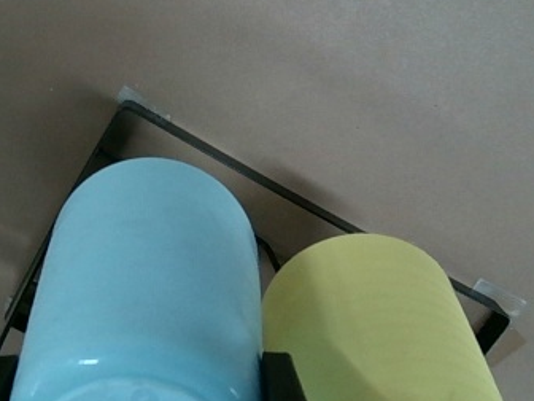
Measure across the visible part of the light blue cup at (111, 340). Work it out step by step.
Real size ~ 5.4 cm
Endpoints: (24, 340), (259, 340)
Size in pixels = 259 - 24 = 235 px
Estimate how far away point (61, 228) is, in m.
0.18
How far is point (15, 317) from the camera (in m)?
0.32
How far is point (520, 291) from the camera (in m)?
0.33
